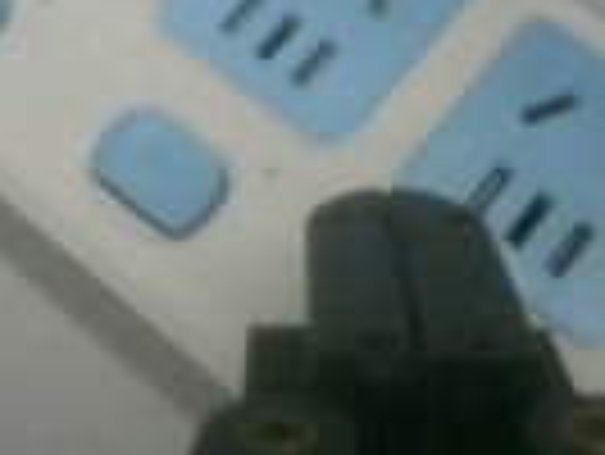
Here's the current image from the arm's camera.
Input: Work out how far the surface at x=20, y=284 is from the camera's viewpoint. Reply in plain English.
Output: That's 15.9 centimetres.
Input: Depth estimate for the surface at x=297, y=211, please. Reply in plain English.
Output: Its depth is about 12.9 centimetres.
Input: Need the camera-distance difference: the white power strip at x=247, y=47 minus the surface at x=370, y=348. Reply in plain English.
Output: 5.5 centimetres.
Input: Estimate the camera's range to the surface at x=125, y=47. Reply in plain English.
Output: 13.7 centimetres from the camera.
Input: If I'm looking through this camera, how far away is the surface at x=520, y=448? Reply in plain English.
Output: I'd say 7.2 centimetres.
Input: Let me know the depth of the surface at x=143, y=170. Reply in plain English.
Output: 13.0 centimetres from the camera.
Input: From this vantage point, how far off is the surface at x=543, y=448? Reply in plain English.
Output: The camera is 7.0 centimetres from the surface at x=543, y=448.
